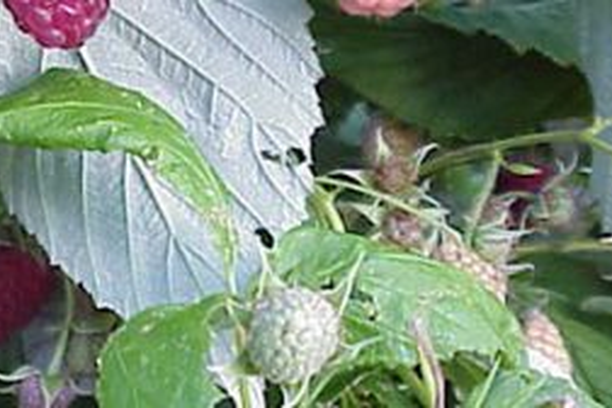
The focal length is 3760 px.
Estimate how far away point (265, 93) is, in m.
0.665
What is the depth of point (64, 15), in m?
0.626
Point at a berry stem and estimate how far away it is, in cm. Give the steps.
Pixel: (494, 149)
Edge pixels: (421, 166), (581, 132)
Span in the image = √((581 − 421)² + (166 − 132)²) = 164 px
True span ≈ 3.1 cm
Depth = focal length × true span / span in the image = 3760 × 3.1 / 164 = 71.1 cm
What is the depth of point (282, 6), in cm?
67.0
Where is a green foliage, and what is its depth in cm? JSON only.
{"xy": [93, 129], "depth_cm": 60.8}
